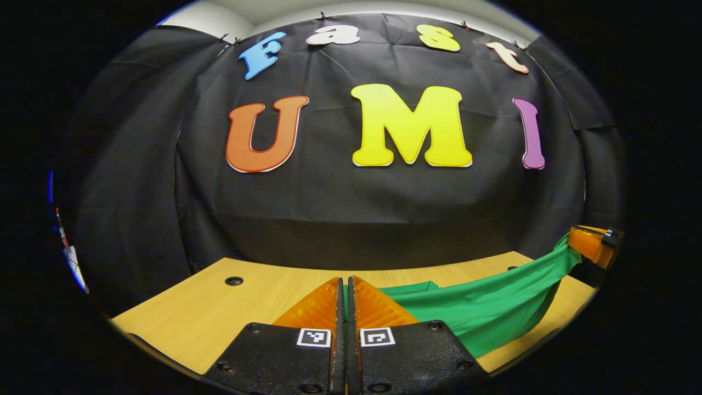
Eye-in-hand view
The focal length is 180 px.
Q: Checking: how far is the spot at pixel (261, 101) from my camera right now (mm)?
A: About 451 millimetres
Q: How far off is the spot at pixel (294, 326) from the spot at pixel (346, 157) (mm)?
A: About 431 millimetres
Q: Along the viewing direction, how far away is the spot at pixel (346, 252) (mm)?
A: About 468 millimetres
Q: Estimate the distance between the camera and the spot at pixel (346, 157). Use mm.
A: About 446 millimetres
